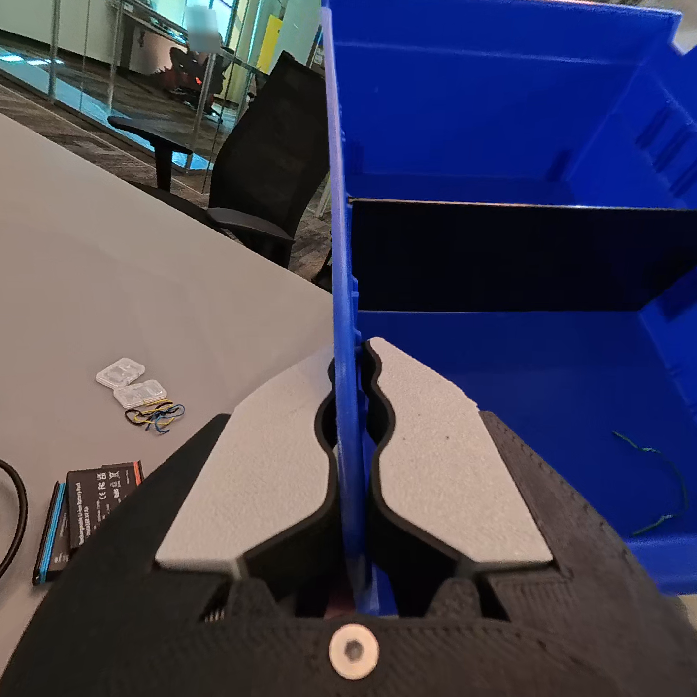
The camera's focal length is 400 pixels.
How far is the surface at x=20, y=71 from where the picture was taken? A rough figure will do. 344cm
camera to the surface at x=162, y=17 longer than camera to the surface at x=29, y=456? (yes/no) Yes
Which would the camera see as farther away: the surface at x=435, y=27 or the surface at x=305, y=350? The surface at x=305, y=350
